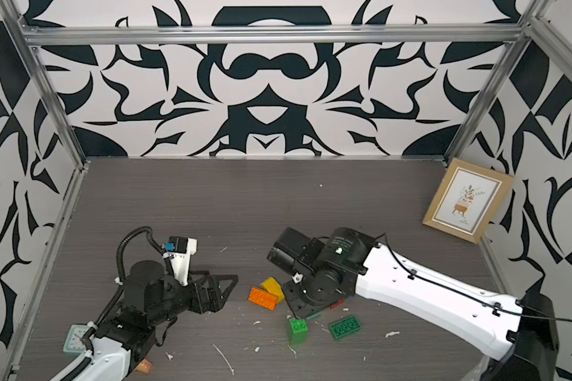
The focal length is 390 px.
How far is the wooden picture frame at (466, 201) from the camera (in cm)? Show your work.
Endpoints: (450, 236), (483, 166)
Physical span: about 19.8 cm
Span in the image = sqrt((483 - 450)^2 + (236 - 166)^2) = 77 px
Distance from the camera = focal length * physical span / span in the image = 390 * 19.8 / 77 = 100.3 cm
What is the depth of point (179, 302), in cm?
72.1
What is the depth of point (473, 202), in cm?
100.8
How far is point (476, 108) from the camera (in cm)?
110.7
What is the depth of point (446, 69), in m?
1.04
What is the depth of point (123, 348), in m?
0.59
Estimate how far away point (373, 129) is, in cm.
119.9
